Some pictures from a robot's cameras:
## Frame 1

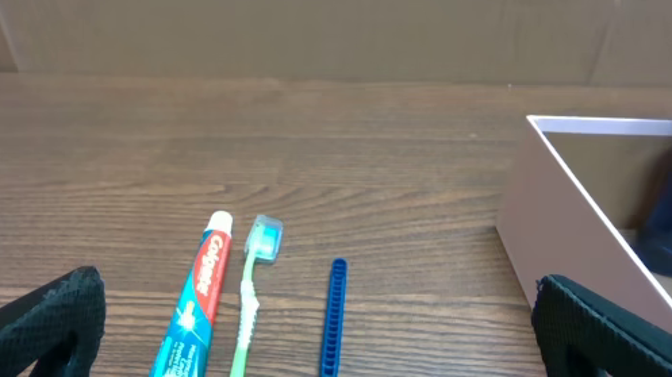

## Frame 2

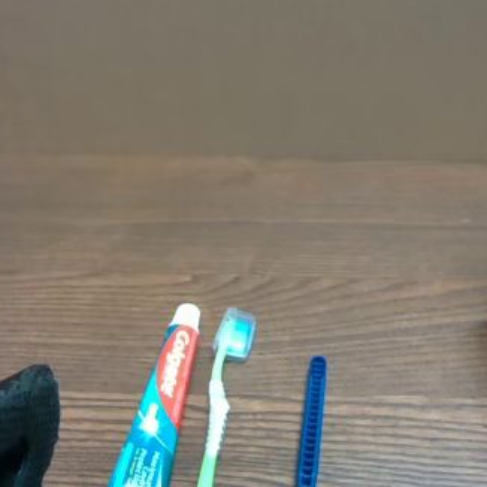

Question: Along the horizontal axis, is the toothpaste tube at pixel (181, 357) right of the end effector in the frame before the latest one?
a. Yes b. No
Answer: b.

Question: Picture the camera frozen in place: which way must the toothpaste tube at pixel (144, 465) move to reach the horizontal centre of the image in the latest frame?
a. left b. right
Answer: b.

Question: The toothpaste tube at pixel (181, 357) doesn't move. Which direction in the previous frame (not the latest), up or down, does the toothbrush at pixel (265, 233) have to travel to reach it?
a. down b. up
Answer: a.

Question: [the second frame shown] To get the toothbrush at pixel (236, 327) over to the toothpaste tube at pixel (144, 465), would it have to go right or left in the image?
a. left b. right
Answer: a.

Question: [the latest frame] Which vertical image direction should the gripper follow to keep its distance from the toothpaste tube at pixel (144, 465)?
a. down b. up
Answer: b.

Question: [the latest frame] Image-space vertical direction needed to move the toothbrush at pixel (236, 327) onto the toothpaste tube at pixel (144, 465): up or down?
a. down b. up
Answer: a.

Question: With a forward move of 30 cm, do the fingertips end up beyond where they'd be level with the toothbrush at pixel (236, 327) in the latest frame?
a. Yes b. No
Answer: a.

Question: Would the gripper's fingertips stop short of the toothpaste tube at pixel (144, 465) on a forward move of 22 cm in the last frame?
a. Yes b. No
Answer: b.

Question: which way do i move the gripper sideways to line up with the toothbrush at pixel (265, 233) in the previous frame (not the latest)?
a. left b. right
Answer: a.

